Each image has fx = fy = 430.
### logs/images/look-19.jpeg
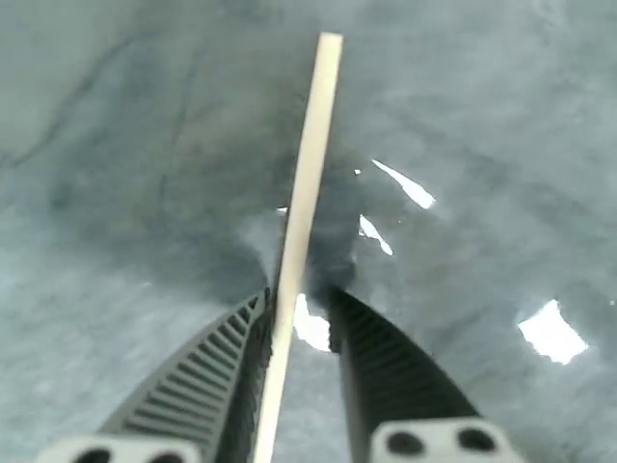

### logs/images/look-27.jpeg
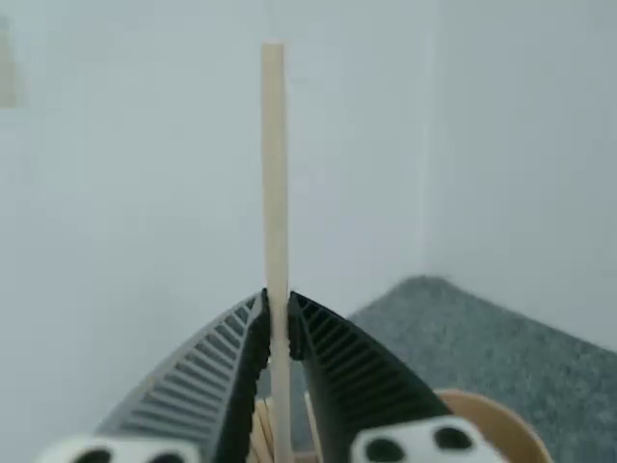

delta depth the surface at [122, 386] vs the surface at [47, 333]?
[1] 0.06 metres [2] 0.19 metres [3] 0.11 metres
[1]

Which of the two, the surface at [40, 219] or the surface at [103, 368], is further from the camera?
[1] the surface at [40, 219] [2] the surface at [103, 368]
[2]

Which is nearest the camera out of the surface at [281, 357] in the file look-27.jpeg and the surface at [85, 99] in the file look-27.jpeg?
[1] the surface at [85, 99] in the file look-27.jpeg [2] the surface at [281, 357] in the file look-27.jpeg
[2]

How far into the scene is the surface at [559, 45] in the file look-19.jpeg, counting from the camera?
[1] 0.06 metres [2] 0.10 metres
[2]

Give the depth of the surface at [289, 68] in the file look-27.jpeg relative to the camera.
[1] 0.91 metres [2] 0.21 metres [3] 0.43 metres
[3]

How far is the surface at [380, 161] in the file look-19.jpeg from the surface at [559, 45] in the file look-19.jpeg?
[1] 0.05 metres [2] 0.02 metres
[1]

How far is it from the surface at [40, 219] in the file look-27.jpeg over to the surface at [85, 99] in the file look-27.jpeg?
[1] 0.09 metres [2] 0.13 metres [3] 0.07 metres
[1]

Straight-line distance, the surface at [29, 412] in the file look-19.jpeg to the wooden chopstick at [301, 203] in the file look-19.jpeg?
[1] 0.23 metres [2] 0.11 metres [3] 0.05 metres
[2]

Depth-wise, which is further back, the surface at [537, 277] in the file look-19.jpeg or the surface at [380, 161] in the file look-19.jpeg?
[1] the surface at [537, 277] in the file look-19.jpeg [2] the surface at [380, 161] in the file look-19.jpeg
[1]

